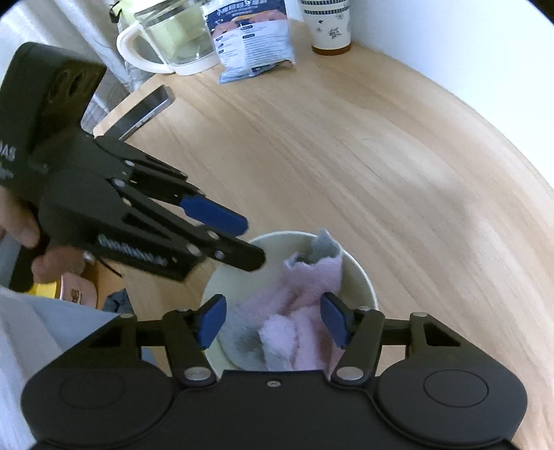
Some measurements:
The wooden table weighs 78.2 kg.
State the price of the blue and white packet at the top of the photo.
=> I can't tell the packet's price from the photo.
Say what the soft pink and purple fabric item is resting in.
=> The soft pink and purple fabric item is in a round white dish.
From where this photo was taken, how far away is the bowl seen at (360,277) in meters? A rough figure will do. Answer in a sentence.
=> The depth is 0.14 meters.
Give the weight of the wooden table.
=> 78.2 kg
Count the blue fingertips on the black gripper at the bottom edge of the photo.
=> Two
